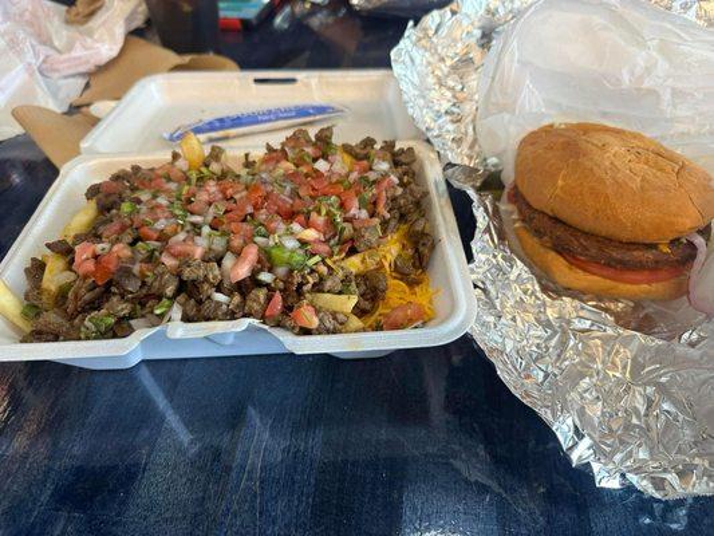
**Question:** Given the bottom bun located at (594, 280) and the point at (281, 453), return the one closer to the camera. Return JSON.
**Answer:** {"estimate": "point at (281, 453)"}

**Question:** Could you estimate how far the tomato slice located at (626, 272) is from the camera? In cm, please. Return JSON.
**Answer:** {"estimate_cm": 41.2}

**Question:** From the viewpoint of this shot, is the burger patty located at (600, 244) under 32 cm away? Return JSON.
**Answer:** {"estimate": false}

**Question:** The point at (423, 278) is how far from the camera? In cm, please. Return JSON.
**Answer:** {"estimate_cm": 41.4}

**Question:** Please report the distance between the lens and the point at (239, 264). In cm, please. Return JSON.
**Answer:** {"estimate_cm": 38.3}

**Question:** Find the distance between the bottom bun located at (594, 280) and the tomato slice located at (626, 272). In cm, please. Return JSON.
**Answer:** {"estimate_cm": 1.9}

